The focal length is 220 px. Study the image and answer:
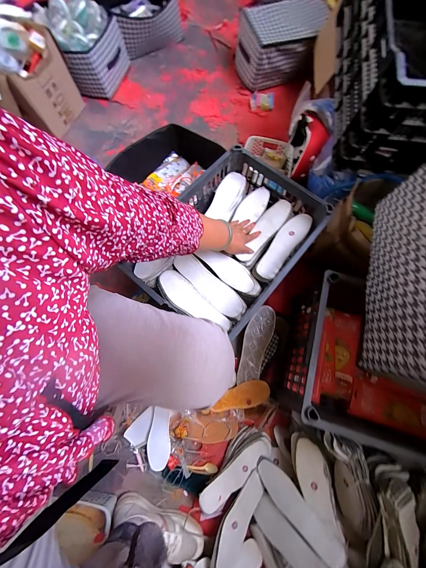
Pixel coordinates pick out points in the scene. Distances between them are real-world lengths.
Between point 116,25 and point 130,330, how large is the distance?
64.04 inches

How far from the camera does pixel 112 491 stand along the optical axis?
614 millimetres

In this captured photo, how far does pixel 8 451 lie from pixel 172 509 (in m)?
0.651

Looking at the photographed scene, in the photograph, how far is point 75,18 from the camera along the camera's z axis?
1042 mm

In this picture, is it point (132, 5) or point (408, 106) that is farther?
point (132, 5)

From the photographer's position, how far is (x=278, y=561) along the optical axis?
1.765 ft

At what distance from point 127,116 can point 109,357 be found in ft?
4.129

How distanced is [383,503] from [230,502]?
359 mm

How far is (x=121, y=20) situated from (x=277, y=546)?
215.7 centimetres

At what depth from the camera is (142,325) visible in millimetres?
310

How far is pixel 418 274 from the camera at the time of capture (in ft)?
1.205

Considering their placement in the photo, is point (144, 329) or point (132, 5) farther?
point (132, 5)

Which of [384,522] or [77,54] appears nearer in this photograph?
[384,522]

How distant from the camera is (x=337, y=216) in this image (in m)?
0.687

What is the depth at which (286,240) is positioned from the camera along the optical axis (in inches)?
24.21

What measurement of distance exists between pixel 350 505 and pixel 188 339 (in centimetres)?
62.0

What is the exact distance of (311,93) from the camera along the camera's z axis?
0.823 metres

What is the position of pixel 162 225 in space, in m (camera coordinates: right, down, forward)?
(-0.072, -0.085, 0.320)

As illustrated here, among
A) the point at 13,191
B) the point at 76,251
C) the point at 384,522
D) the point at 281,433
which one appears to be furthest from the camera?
the point at 281,433

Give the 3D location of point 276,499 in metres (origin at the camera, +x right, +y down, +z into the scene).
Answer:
(0.162, 0.554, 0.569)

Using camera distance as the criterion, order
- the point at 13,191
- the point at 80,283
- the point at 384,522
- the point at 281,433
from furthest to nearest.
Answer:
the point at 281,433
the point at 384,522
the point at 80,283
the point at 13,191

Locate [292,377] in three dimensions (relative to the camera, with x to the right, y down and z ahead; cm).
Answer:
(21.8, 25.6, 60.7)

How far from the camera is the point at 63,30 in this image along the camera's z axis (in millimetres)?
975
